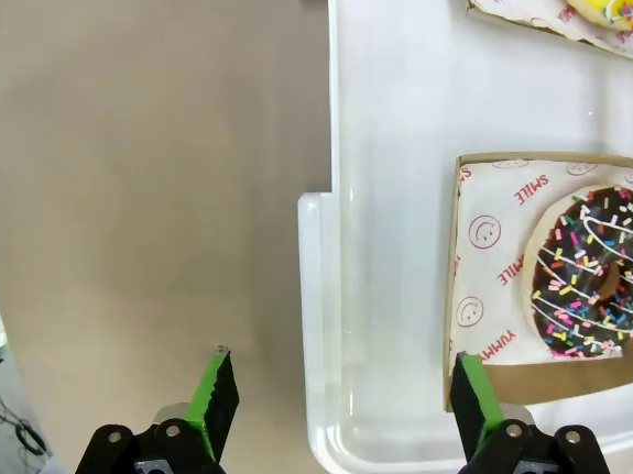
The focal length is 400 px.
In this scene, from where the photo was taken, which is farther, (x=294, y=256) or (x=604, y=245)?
(x=294, y=256)

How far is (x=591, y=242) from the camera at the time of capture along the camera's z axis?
15.4 cm

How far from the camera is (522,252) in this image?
0.193 meters

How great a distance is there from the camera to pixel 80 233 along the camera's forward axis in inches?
8.75

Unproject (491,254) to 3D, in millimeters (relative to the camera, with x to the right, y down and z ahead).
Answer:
(91, 9, 194)

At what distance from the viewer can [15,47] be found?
0.196m

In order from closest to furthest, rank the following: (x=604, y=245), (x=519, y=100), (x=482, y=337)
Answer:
(x=604, y=245), (x=519, y=100), (x=482, y=337)

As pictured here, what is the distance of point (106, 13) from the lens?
18.9 centimetres

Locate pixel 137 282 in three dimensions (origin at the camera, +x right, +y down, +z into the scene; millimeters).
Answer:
(-110, 27, 226)

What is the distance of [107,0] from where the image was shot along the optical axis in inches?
7.34

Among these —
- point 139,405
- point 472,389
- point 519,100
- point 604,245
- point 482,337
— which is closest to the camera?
point 472,389

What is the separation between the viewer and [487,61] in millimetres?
171

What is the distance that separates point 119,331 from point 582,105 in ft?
1.011

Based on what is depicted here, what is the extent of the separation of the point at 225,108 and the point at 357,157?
0.074 m

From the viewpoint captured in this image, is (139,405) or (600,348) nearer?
(600,348)

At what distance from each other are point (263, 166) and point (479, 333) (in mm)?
149

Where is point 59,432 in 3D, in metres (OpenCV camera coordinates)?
(-0.230, 0.170, 0.272)

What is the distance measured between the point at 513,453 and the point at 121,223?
0.223m

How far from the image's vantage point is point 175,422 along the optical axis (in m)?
0.096

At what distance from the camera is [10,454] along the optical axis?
59.91 inches

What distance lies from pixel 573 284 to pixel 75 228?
281 mm

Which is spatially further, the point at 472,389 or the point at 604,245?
the point at 604,245

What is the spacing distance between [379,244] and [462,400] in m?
0.097
